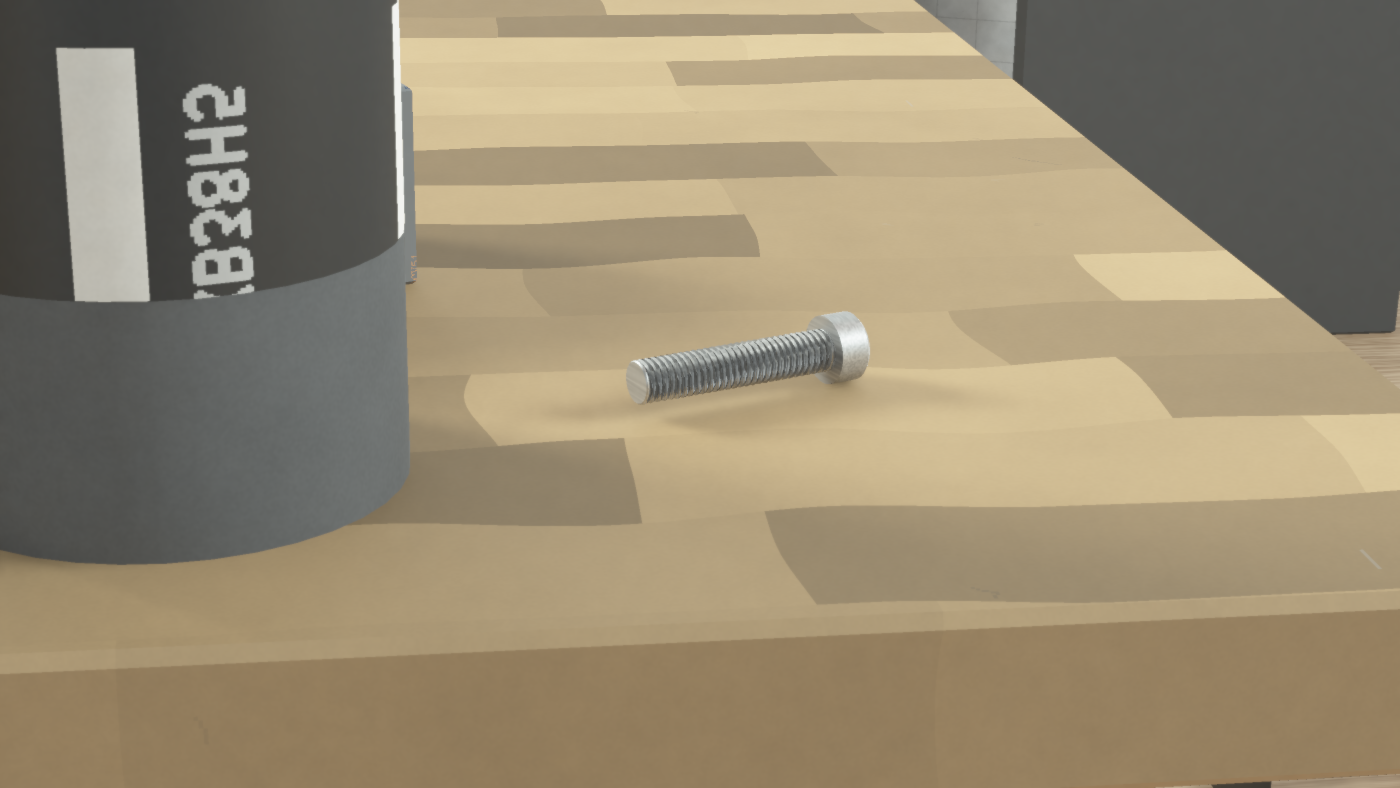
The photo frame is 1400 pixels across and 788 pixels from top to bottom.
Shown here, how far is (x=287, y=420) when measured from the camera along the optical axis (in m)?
0.35

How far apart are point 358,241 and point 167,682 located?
0.236ft

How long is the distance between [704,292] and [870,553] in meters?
0.14

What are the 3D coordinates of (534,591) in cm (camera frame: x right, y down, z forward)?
(-2.4, 2.8, 34.4)

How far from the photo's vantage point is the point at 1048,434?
1.339 feet

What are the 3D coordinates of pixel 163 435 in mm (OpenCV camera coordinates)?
(-77, 6, 345)

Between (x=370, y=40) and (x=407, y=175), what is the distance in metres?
0.13

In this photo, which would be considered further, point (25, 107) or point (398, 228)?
point (398, 228)

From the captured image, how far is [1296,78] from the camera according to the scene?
2.68 m

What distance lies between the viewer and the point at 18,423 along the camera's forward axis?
0.35 m

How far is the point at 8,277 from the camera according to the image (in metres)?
0.34

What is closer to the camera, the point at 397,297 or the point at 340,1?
the point at 340,1

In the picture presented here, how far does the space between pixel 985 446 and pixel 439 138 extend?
244mm

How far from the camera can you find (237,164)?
0.34 meters

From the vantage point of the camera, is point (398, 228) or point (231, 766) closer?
point (231, 766)

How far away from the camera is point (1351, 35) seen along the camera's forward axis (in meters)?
2.67

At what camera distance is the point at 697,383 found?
0.41 meters
